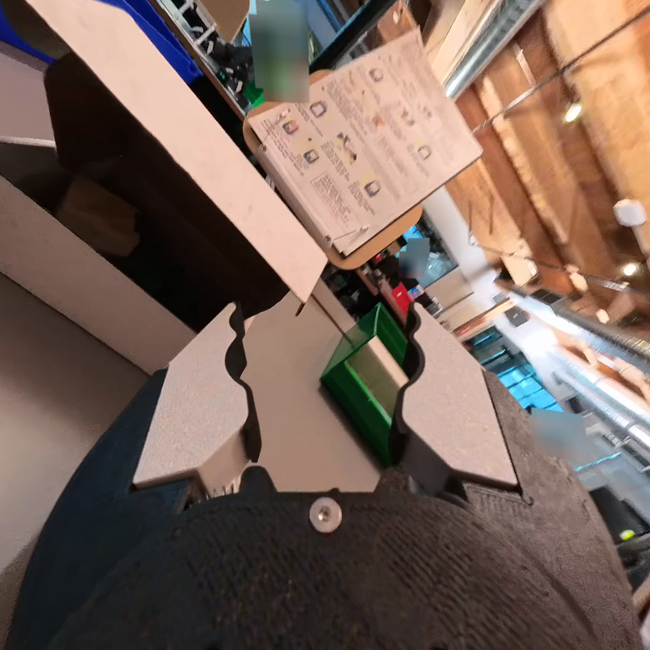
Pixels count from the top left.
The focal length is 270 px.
What distance is the brown cube at [98, 218] from the camera at?
1) 17 centimeters
2) 34 centimeters
1) 17 centimeters
I'd like the distance from the camera to the point at [637, 348].
1) 332 centimeters
2) 678 centimeters
1) 332 centimeters
nearer the camera? the point at [505, 200] or the point at [137, 512]
1) the point at [137, 512]
2) the point at [505, 200]
1) the point at [137, 512]
Give the depth of the point at [135, 306] relative to the camera.
1) 40 centimeters
2) 25 centimeters
3) 10 centimeters
4) 16 centimeters
4) 16 centimeters
Report the depth value at the point at [445, 384].
1) 16 centimeters
2) 8 centimeters
2) 8 centimeters
depth of the point at [140, 637]
1) 6 centimeters
2) 2 centimeters
3) 4 centimeters
3) 4 centimeters
The point at [56, 460] is less than 6.9 centimeters from camera, true?
1) Yes
2) No
2) No
